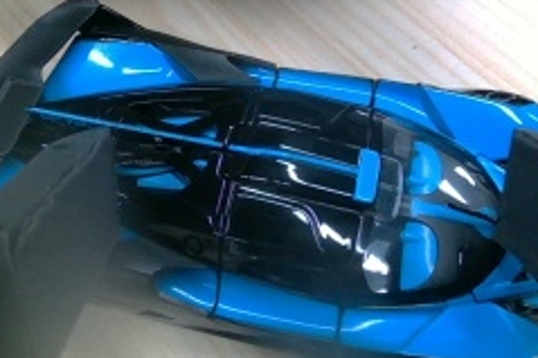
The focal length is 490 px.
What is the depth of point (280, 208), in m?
0.09
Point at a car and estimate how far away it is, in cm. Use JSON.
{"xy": [309, 181], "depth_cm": 9.6}
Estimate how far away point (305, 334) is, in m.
0.09
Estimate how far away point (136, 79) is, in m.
0.12
